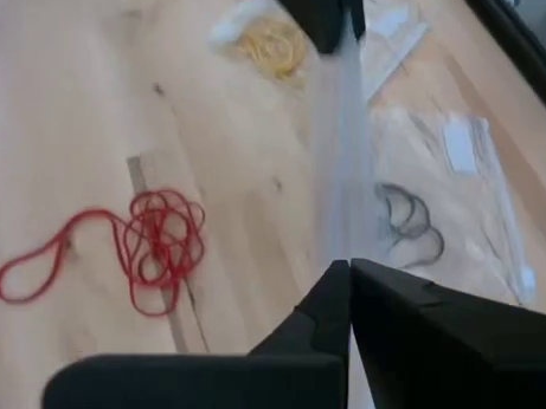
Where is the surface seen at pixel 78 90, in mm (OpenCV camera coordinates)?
(-159, -94, 333)

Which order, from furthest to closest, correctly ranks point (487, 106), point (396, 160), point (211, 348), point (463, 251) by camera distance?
point (487, 106) > point (396, 160) > point (463, 251) > point (211, 348)

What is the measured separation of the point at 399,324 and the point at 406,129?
277mm

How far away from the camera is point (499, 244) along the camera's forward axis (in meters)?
0.272

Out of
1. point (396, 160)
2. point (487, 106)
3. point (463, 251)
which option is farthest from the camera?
point (487, 106)

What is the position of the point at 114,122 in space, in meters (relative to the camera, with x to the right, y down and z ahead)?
(-0.126, -0.066, 0.320)

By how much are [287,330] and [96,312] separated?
0.230 metres

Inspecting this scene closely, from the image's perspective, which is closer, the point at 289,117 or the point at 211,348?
the point at 211,348

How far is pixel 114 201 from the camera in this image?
11.45 inches

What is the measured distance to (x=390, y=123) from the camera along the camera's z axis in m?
0.316

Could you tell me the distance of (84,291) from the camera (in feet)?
0.869

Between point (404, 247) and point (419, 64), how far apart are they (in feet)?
0.597

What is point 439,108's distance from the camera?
0.323m

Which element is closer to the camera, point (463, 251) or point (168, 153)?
point (463, 251)

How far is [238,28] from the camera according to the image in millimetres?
359

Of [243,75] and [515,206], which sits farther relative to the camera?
[243,75]

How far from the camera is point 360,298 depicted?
0.259ft

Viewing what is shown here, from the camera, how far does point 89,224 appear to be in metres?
0.284

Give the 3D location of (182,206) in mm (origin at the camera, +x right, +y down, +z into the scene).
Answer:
(-65, 1, 289)

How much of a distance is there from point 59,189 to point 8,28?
17.5 cm

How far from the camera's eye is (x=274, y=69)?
34.0cm

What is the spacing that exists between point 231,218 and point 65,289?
11.7cm

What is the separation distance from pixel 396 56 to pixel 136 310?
303mm
